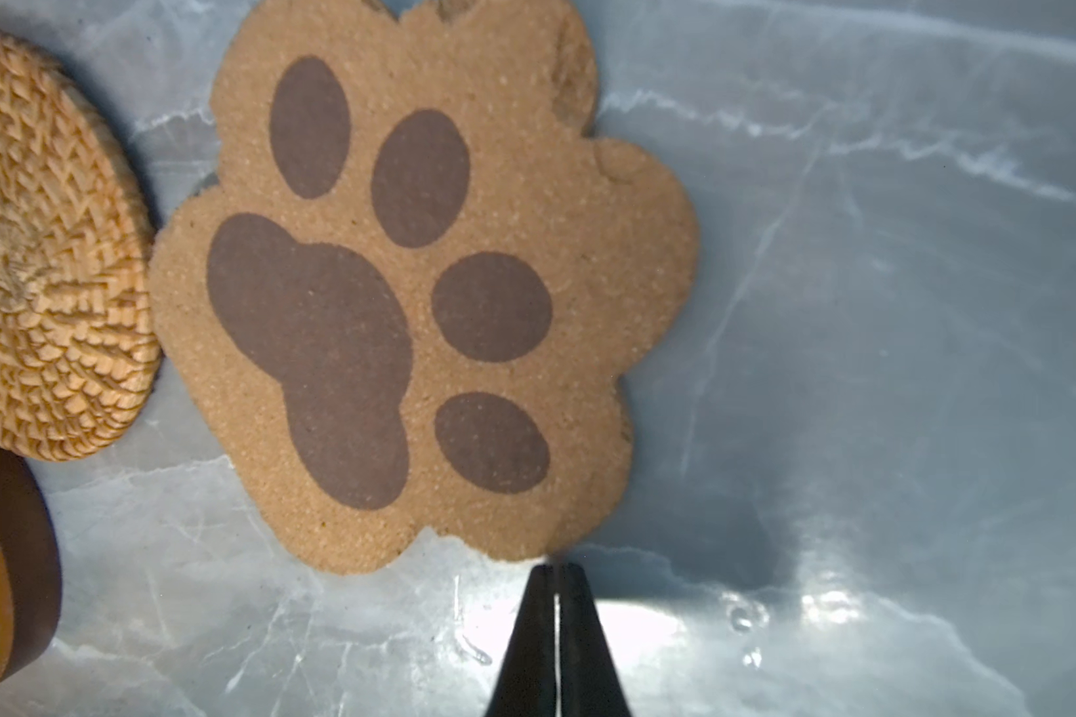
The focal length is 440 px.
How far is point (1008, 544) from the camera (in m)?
0.077
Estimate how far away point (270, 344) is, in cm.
10.2
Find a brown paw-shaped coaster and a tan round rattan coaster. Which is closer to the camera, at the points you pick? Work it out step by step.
Brown paw-shaped coaster: at (428, 267), depth ~ 8.9 cm
Tan round rattan coaster: at (52, 340), depth ~ 12.0 cm
Comparison: 8.9 < 12.0
Answer: brown paw-shaped coaster
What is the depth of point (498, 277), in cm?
8.5
